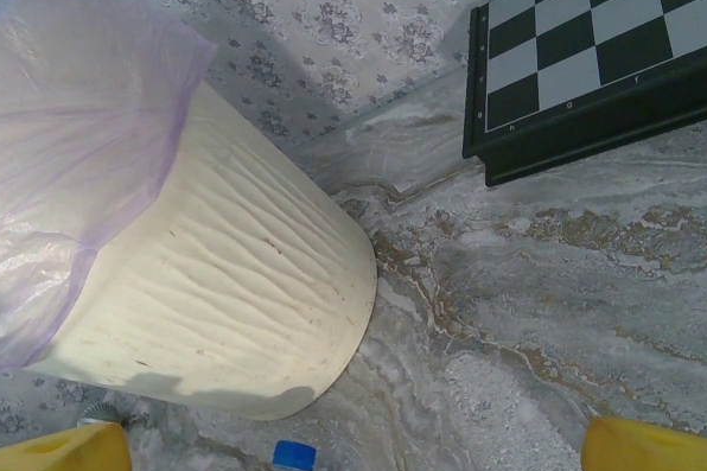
The distance from the camera to the chessboard near (583, 69) comes out to 31.3 centimeters.
In the plane normal to the approach direction, the tool must move to align with the chessboard near (583, 69) by 15.8 centimeters right and 6.1 centimeters up.
